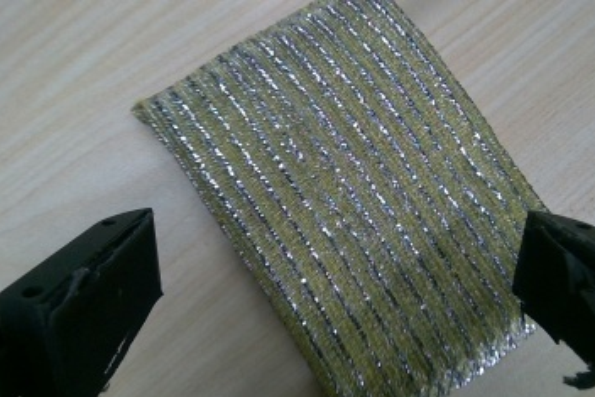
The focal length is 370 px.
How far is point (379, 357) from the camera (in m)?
0.110
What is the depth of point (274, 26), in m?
0.129
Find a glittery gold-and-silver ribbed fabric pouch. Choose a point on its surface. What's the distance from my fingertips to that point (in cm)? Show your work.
Where the fingertips would meet: pixel (335, 223), depth ≈ 11.2 cm
Glittery gold-and-silver ribbed fabric pouch: pixel (369, 196), depth ≈ 11.8 cm
Forward = object depth - fingertip depth = 11.8 - 11.2 = 0.6 cm
Right of the fingertips ≈ 1.1 cm
Down from the fingertips ≈ -0.8 cm
Distance = sqrt(forward^2 + right^2 + down^2) = sqrt(0.6^2 + 1.1^2 + (-0.8)^2) = 1.5 cm
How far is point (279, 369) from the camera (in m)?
0.114
